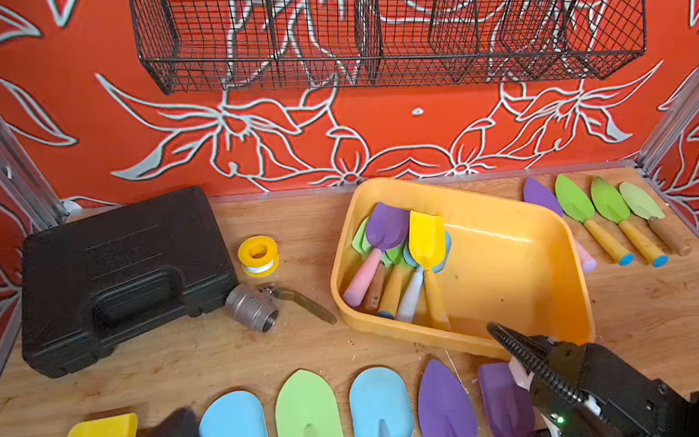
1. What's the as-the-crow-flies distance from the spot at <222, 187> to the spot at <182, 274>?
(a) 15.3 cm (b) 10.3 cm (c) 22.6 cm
c
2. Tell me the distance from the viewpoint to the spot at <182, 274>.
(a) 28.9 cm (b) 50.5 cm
b
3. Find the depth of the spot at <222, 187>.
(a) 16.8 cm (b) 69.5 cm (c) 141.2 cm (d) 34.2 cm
b
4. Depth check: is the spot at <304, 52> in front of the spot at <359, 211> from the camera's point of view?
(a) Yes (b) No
a
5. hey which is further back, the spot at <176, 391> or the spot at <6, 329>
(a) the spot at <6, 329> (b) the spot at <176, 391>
a
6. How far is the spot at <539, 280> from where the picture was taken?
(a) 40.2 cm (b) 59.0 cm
b
